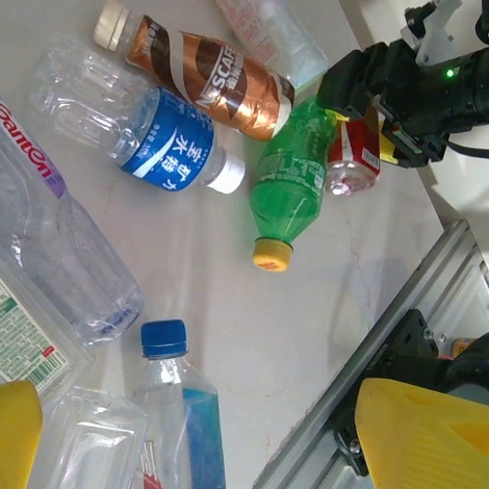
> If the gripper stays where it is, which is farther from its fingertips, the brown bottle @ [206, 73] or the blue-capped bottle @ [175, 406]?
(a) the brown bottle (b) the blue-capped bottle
(a)
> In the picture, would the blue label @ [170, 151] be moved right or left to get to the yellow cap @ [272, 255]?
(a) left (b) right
(b)
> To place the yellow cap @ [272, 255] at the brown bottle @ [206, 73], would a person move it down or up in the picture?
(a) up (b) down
(a)
